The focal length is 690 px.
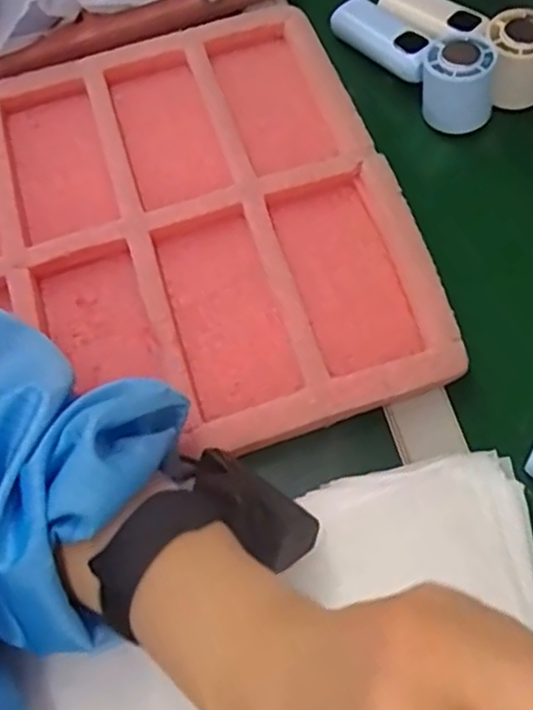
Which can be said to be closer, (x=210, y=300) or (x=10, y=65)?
(x=210, y=300)

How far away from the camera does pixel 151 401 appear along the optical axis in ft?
1.135

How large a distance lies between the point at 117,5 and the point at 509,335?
400 mm

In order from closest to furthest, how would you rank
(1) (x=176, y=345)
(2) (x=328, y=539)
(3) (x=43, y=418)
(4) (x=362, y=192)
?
(3) (x=43, y=418) < (2) (x=328, y=539) < (1) (x=176, y=345) < (4) (x=362, y=192)

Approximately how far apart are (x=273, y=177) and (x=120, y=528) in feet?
0.909

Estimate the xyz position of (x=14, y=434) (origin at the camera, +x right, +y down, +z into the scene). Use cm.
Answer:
(-11.2, 3.4, 32.2)

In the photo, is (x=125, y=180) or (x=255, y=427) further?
(x=125, y=180)

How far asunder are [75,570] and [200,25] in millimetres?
421

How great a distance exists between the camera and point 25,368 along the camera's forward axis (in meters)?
0.341

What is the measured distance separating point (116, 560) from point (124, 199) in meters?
0.270

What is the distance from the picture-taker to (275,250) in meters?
0.474

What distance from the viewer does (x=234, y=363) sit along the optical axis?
17.77 inches

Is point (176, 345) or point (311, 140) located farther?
point (311, 140)

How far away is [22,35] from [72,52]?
39 millimetres

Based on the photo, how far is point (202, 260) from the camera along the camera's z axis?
0.478 meters

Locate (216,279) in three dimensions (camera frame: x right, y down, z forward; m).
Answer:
(-0.033, -0.053, 0.473)

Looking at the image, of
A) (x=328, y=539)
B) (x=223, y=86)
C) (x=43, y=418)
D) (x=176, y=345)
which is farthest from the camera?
(x=223, y=86)

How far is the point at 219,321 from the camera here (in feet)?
1.524

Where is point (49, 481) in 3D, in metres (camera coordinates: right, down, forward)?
(-0.092, 0.053, 0.309)

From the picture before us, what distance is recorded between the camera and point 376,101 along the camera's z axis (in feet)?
1.808

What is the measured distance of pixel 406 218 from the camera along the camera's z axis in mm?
472

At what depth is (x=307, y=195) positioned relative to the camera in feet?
1.596

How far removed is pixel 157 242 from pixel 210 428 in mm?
142
